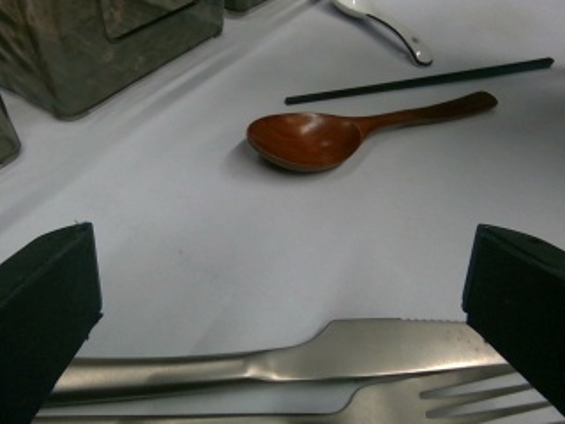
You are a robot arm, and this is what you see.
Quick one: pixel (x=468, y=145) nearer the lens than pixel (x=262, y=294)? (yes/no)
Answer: No
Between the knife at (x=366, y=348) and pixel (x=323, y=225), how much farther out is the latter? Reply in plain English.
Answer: The camera's distance to pixel (x=323, y=225) is greater than its distance to the knife at (x=366, y=348) by 4.1 centimetres.
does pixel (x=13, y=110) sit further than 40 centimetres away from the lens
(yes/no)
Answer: No
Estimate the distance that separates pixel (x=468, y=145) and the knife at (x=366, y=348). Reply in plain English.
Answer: The vector from pixel (x=468, y=145) to the knife at (x=366, y=348) has a length of 15.5 centimetres.
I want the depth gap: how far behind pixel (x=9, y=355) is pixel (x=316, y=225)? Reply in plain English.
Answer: The offset in depth of pixel (x=316, y=225) relative to pixel (x=9, y=355) is 11.8 centimetres.
